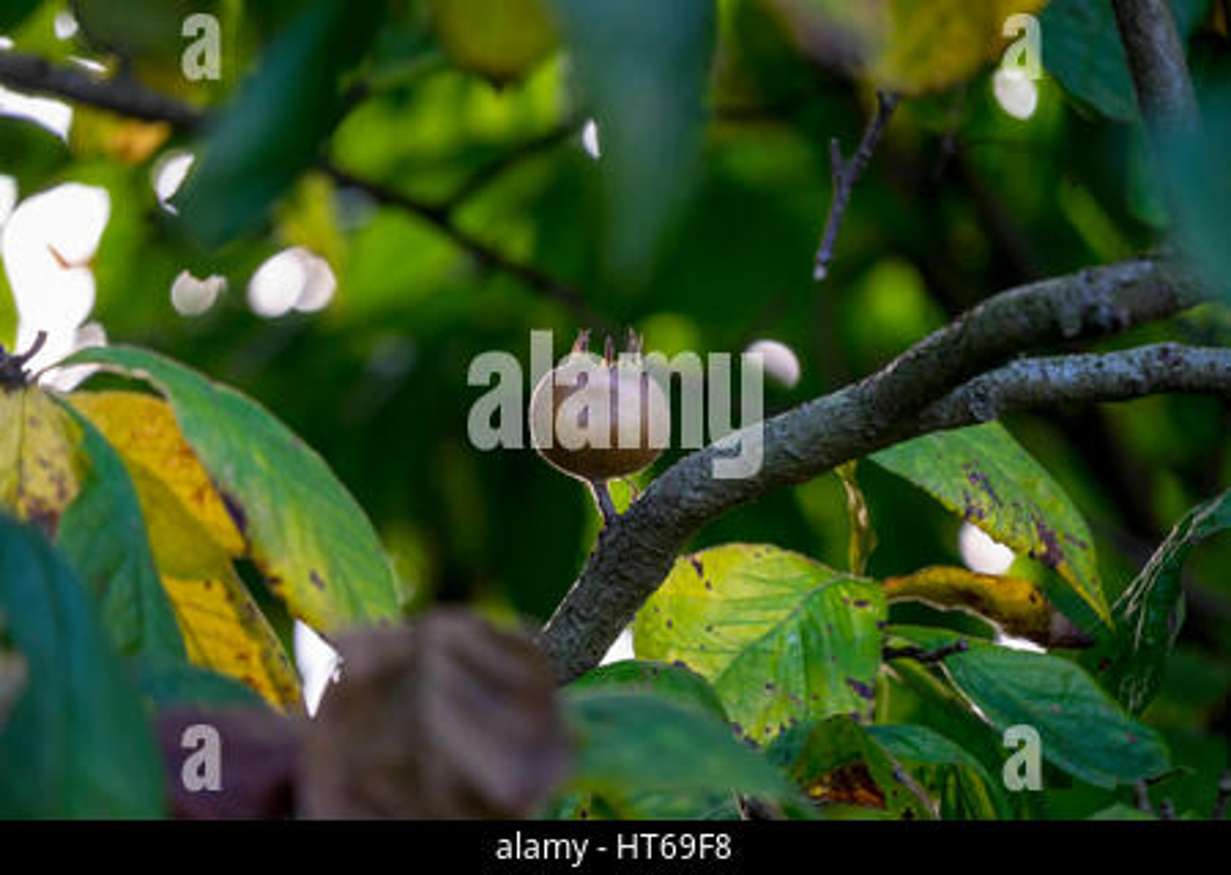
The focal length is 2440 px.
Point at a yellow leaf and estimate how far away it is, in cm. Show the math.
Location: (192, 545)
Endpoints: (116, 392), (280, 706)
Size in the image = √((280 − 116)² + (706 − 392)²) = 354 px
Physical size ≈ 7.5 cm
Distance from the camera = focal length × physical size / size in the image = 2440 × 7.5 / 354 = 51.7 cm
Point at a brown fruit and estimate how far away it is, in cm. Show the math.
Location: (600, 416)
Endpoints: (532, 411), (668, 422)
Size in the image = √((668 − 532)² + (422 − 411)²) = 136 px
Physical size ≈ 3.5 cm
Distance from the camera = focal length × physical size / size in the image = 2440 × 3.5 / 136 = 62.8 cm
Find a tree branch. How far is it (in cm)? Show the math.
Location: (846, 436)
Endpoints: (540, 638), (1153, 261)
Size in the image = √((1153 − 540)² + (638 − 261)²) = 720 px
Physical size ≈ 15.7 cm
Distance from the camera = focal length × physical size / size in the image = 2440 × 15.7 / 720 = 53.2 cm
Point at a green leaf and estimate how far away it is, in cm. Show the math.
Location: (274, 496)
Endpoints: (135, 348), (384, 619)
Size in the image = √((384 − 135)² + (619 − 348)²) = 368 px
Physical size ≈ 7.5 cm
Distance from the camera = focal length × physical size / size in the image = 2440 × 7.5 / 368 = 49.7 cm
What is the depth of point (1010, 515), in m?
0.60
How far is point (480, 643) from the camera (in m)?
0.40
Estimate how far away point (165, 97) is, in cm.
86.5
